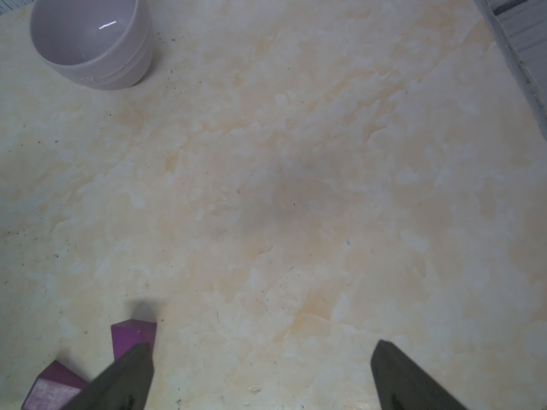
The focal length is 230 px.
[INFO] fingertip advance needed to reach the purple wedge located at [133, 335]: 3.0 in.
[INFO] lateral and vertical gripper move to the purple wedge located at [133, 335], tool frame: Left 4.5 in, down 3.6 in.
